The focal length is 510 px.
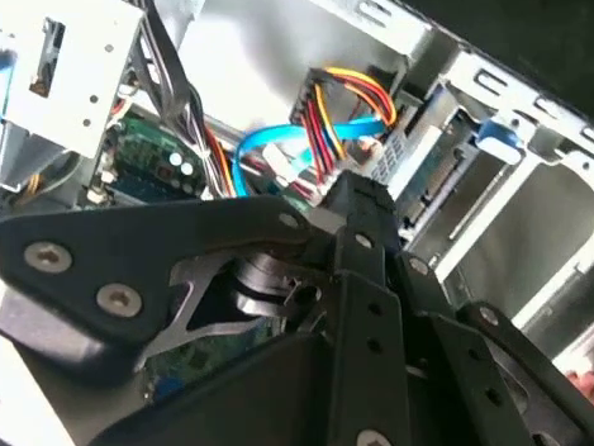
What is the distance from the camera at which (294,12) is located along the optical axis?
0.320 metres

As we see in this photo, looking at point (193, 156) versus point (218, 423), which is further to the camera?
point (193, 156)

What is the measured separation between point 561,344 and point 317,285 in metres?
0.165

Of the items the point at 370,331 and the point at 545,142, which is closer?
the point at 370,331

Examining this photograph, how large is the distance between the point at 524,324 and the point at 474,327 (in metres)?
0.129

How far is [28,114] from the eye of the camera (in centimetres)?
19.1

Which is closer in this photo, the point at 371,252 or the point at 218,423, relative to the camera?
the point at 218,423

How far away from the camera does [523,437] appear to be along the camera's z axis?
7.6cm

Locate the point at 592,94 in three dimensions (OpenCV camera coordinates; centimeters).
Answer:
(9.9, -4.3, 16.3)

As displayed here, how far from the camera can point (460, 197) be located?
20.8 centimetres

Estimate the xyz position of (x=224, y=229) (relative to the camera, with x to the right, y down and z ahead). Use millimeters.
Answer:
(-14, 1, 100)

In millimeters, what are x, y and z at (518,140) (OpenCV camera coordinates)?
(85, -32, 188)

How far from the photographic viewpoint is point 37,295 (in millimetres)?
68

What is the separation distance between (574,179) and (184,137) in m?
0.211

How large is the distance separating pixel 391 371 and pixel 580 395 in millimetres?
53

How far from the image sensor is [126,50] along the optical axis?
17.7 centimetres

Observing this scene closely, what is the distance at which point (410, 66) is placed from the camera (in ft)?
0.559

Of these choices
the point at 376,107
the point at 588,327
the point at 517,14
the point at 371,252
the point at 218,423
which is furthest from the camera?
the point at 376,107

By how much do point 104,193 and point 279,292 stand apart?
0.915 ft

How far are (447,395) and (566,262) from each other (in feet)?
0.494

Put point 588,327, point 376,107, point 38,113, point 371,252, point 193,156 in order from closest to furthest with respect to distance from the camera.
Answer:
point 371,252 < point 38,113 < point 588,327 < point 376,107 < point 193,156

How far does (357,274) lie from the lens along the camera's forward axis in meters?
0.099

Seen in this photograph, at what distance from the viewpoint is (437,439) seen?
7.8 centimetres
